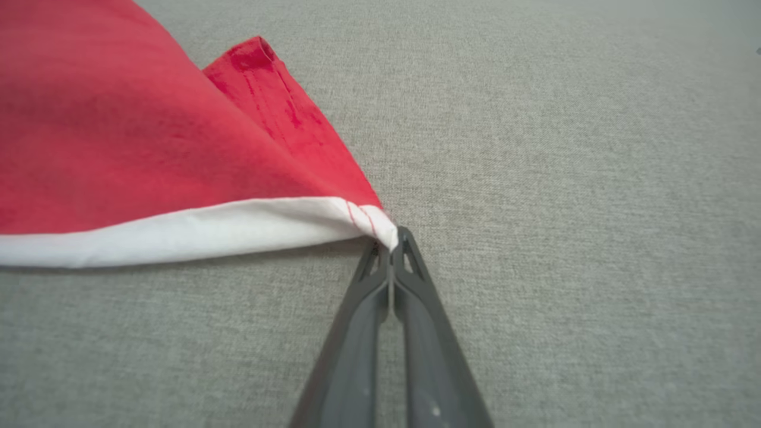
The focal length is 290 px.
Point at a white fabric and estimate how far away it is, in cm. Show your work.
Pixel: (254, 224)
Opposite edges: (196, 208), (199, 258)
Span in the image = √((199 - 196)² + (258 - 208)²) = 50 px
Actual span ≈ 1.8 cm
Distance = focal length × actual span / span in the image = 290 × 1.8 / 50 = 10.4 cm
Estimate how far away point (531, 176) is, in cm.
13.7
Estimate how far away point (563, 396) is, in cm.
9.3
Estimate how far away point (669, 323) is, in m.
0.105
